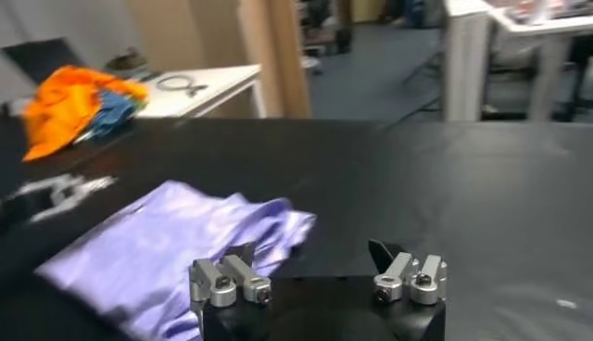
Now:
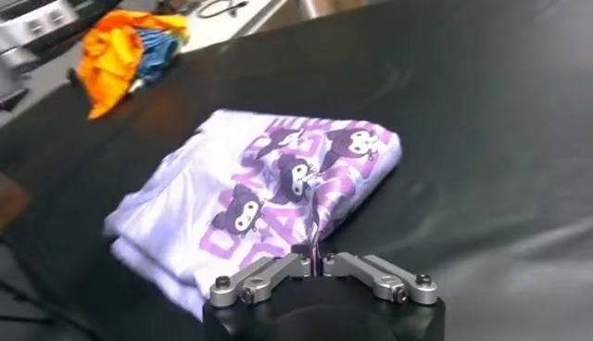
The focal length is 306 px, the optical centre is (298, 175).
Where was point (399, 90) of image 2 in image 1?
[308, 192]
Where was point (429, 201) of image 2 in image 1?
[310, 271]
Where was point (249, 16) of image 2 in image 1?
[204, 99]
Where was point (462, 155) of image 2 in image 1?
[336, 243]
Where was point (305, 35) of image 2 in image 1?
[249, 132]
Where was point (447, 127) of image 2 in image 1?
[331, 224]
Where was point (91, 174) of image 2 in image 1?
[17, 216]
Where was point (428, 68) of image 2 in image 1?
[329, 180]
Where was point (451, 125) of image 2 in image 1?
[334, 223]
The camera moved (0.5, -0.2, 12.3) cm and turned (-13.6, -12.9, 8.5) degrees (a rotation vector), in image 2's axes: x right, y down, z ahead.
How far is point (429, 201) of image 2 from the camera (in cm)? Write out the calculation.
In image 1: (310, 271)
Lens distortion: small
Without the rotation = (310, 271) rotated by (13.6, 12.9, -8.5) degrees = (388, 190)
Parallax in x = 388 - 429 = -41 px
Pixels from centre = 388 - 298 = 90 px
Depth = (focal length · move right - pixels from centre · move ahead) / parallax = (306 · 0.5 - 90 · 12.3) / (-41) = (153 - 1107) / (-41) = -954 / (-41) = 23.3 cm
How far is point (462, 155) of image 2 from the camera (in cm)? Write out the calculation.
In image 1: (336, 243)
Lens distortion: small
Without the rotation = (336, 243) rotated by (13.6, 12.9, -8.5) degrees = (412, 159)
Parallax in x = 412 - 462 = -50 px
Pixels from centre = 412 - 298 = 114 px
Depth = (focal length · move right - pixels from centre · move ahead) / parallax = (306 · 0.5 - 114 · 12.3) / (-50) = (153 - 1402.2) / (-50) = -1249.2 / (-50) = 25.0 cm
